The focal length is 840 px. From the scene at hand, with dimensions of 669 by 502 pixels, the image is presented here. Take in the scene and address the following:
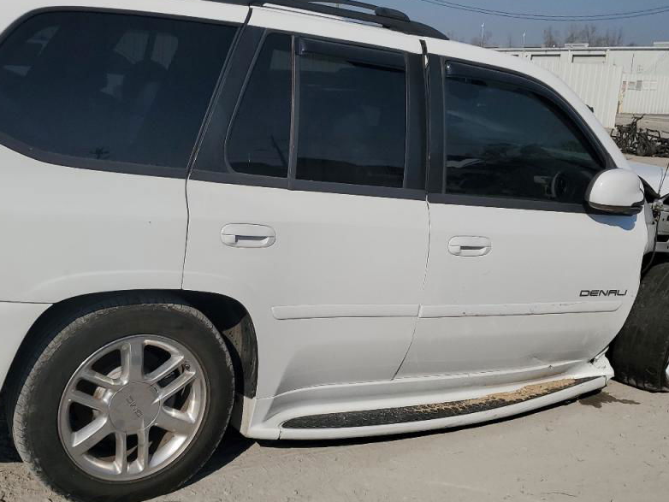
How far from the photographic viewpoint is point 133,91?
9.56 feet

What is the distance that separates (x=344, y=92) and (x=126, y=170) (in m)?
1.00

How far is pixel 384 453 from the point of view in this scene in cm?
384

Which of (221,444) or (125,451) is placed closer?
(125,451)

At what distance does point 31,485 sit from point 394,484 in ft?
4.88

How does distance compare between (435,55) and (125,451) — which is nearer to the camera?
(125,451)

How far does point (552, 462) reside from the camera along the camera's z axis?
13.0 feet

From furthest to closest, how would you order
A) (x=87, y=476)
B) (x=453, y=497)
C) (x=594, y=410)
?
(x=594, y=410), (x=453, y=497), (x=87, y=476)

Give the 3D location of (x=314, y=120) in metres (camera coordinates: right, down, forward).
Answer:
(-0.08, -0.51, 3.29)

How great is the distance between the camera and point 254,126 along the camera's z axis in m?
3.14

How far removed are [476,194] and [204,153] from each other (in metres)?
1.31

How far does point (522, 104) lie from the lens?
3994 millimetres

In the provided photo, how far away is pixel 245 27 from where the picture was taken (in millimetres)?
3161

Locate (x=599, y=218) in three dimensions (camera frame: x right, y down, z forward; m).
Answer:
(1.27, -0.16, 4.17)

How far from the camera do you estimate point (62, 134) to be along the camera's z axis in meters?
2.75

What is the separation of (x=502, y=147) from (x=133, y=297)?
6.11ft

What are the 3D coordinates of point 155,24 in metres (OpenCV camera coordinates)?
(-0.65, -0.82, 2.99)

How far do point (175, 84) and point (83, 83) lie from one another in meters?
0.34

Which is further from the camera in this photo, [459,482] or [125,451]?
[459,482]

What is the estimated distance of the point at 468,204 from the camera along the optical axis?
367cm

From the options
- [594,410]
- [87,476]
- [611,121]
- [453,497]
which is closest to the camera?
[87,476]

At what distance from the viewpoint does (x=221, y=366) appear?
3.11 metres

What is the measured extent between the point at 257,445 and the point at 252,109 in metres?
1.56
